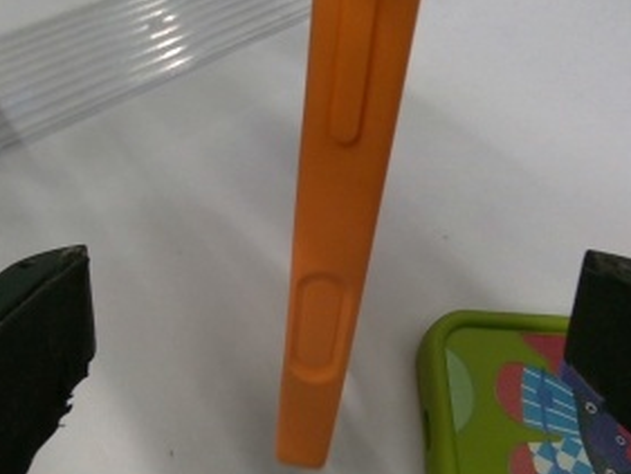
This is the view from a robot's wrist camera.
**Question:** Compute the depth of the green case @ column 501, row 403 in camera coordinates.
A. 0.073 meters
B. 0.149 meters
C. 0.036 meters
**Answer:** B. 0.149 meters

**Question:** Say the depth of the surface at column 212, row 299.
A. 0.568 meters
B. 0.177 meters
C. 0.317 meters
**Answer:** B. 0.177 meters

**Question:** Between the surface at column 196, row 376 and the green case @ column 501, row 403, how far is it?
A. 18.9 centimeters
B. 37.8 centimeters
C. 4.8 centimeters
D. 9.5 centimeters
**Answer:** D. 9.5 centimeters

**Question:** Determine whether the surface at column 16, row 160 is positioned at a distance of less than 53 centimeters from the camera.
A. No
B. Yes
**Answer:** B. Yes

